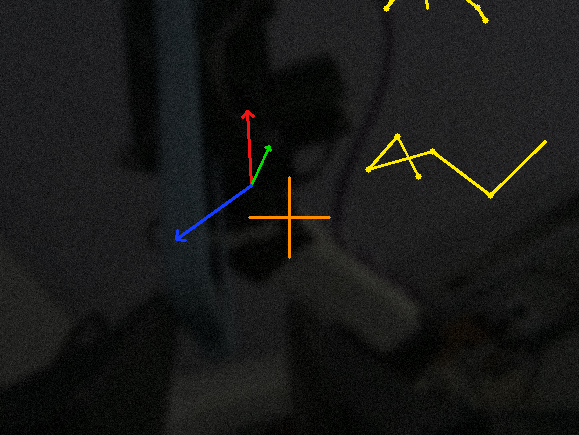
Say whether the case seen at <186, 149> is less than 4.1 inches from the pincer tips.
yes
